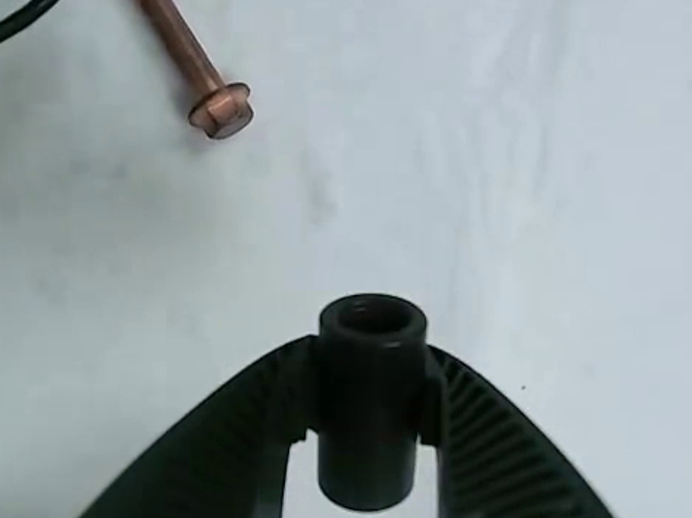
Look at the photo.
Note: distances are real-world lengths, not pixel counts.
- dist the point at x=453, y=241 to the point at x=132, y=128: 10.5 cm.
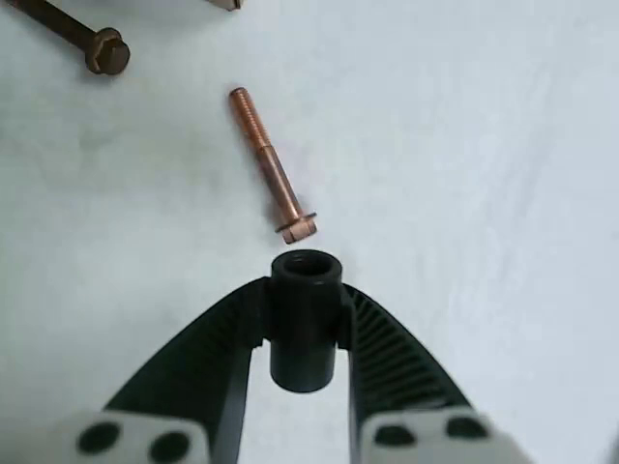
- dist the point at x=99, y=74 to the point at x=510, y=426: 25.5 cm.
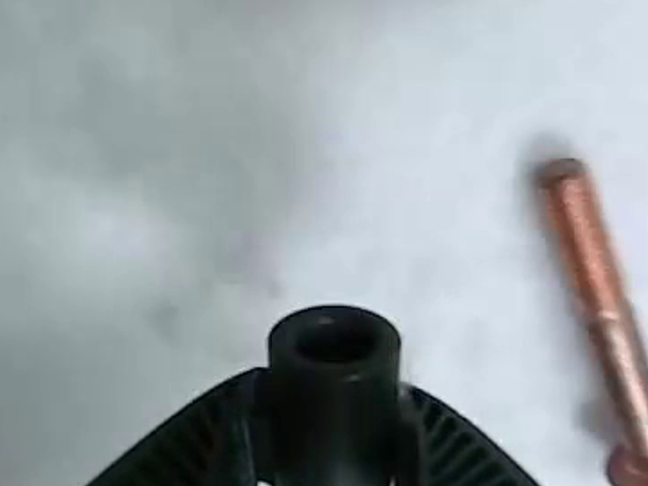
- dist the point at x=107, y=20 to the point at x=224, y=114: 2.3 cm.
